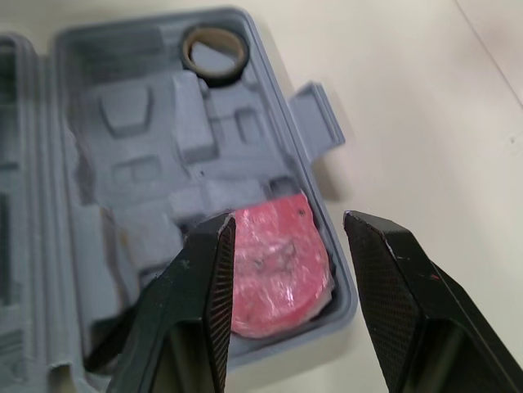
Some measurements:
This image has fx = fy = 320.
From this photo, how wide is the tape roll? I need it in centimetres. 3.9 cm.
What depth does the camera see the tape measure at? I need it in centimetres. 14.3 cm.
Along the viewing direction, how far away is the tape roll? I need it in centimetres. 20.2 cm.
